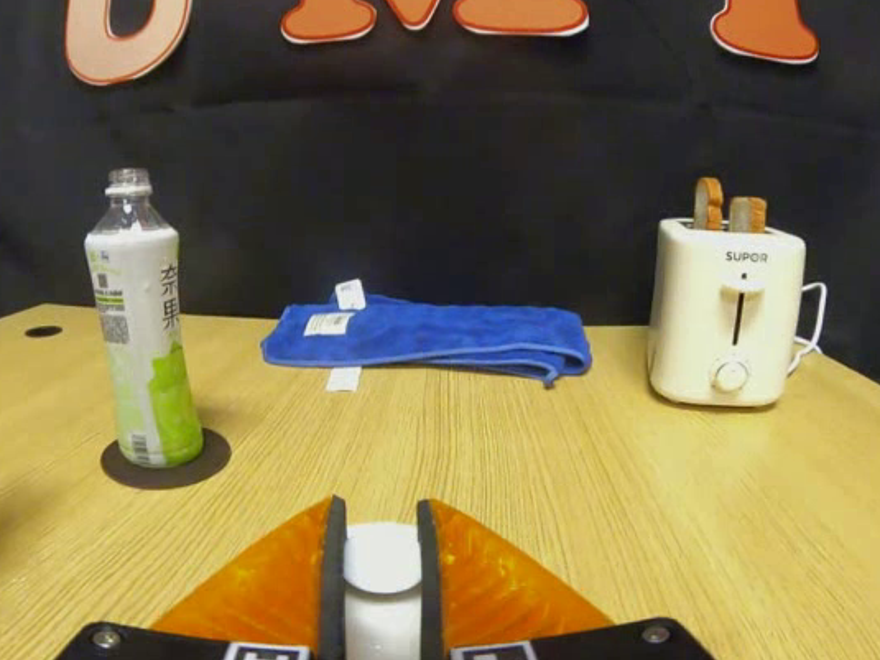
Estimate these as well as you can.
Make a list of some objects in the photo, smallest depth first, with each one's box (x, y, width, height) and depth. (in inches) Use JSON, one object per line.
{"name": "plastic drink bottle", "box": [86, 168, 116, 299], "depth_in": 10.6}
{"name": "white toaster", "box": [648, 217, 158, 190], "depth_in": 14.2}
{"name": "blue towel", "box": [262, 295, 329, 90], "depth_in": 20.6}

